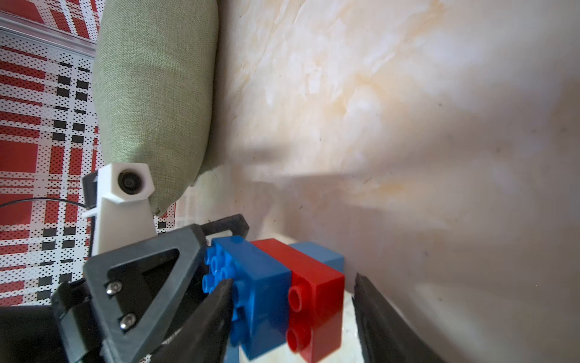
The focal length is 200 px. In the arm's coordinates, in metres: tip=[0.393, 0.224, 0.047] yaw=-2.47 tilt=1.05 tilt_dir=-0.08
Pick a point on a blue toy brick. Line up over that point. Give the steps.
Blue toy brick: pixel (335, 260)
Where the gripper would land: (293, 294)
Offset right in the picture ~ -0.003 m
Offset up in the picture ~ 0.010 m
Picture right, in the arm's axes = (cos(yaw), sin(yaw)) = (cos(-2.47), sin(-2.47)) = (-0.783, -0.622)
Picture up, in the arm's axes = (-sin(yaw), cos(yaw)) = (0.622, -0.783)
Move = offset right * picture right + offset up * picture up = -0.003 * (-0.783, -0.622) + 0.010 * (0.622, -0.783) = (0.009, -0.006) m
New position = tip + move = (0.393, 0.224) + (0.009, -0.006) = (0.402, 0.218) m
Length of the move = sqrt(0.009**2 + (-0.006)**2) = 0.011 m
Lined up to begin with (within 0.02 m)? 0.011 < 0.02, so yes
